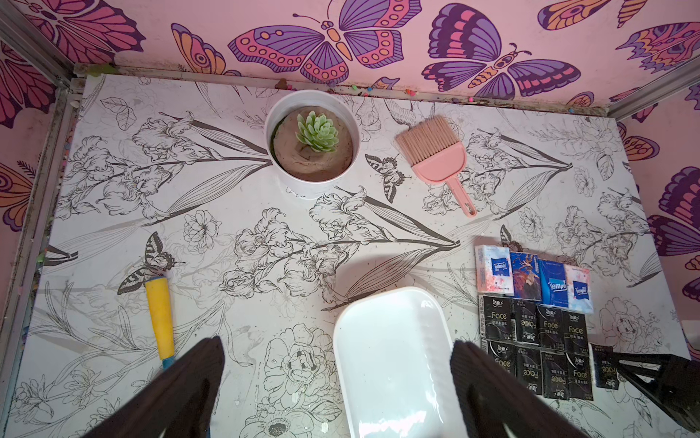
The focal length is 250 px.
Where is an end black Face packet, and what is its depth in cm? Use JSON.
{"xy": [494, 306], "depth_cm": 40.7}
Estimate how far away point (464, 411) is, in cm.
9.0
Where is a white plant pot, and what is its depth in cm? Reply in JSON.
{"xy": [307, 98], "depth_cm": 34.3}
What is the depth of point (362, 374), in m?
0.373
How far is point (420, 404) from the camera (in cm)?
37.6
